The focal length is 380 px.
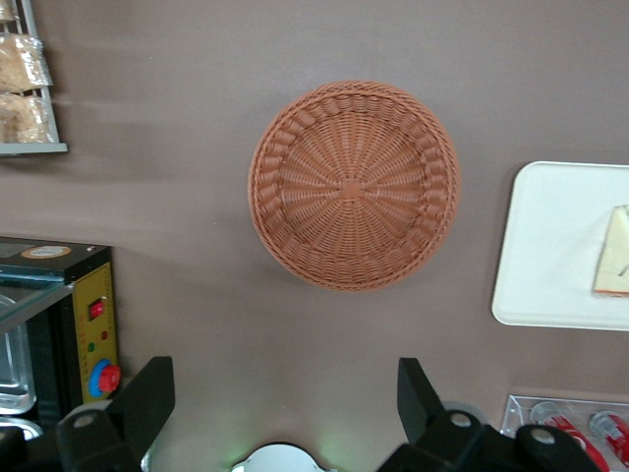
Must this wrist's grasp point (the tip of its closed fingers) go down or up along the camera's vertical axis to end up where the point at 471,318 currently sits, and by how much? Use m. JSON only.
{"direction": "down", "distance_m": 0.076}

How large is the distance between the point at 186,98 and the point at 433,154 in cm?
36.7

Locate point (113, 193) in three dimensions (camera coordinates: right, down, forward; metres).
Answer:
(-0.321, -0.076, 0.599)

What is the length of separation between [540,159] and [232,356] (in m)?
0.590

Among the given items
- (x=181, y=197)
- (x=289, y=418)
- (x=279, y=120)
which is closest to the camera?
(x=279, y=120)

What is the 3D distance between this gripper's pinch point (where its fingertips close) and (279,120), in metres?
0.404

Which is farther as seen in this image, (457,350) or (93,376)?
(457,350)

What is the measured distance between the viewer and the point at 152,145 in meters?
0.577

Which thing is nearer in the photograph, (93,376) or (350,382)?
(93,376)

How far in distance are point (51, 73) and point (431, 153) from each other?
0.562m

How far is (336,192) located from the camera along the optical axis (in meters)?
0.574

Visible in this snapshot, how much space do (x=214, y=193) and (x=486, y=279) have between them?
456mm

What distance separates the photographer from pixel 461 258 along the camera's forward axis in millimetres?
609

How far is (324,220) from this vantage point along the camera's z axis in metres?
0.585

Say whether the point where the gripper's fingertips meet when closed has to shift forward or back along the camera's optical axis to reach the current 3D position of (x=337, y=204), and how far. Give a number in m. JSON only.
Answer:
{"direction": "forward", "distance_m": 0.415}

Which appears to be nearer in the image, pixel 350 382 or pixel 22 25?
pixel 22 25

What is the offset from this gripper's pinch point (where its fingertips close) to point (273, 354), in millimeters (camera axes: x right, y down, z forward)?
(-64, 146, 503)

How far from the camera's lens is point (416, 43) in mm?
529

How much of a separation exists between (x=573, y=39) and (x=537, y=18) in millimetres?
60

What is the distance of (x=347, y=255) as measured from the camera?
1.952ft

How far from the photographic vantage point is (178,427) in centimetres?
71.4

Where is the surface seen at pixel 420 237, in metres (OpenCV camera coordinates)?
(0.152, -0.005, 0.563)

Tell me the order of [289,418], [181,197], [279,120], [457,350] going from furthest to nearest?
[289,418] > [457,350] > [181,197] > [279,120]

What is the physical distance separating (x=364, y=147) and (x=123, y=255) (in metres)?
0.425

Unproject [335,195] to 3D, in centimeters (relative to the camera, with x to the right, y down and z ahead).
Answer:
(2.8, -6.9, 57.5)

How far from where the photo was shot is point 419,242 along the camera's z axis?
0.562 meters

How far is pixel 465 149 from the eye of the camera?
1.851 feet
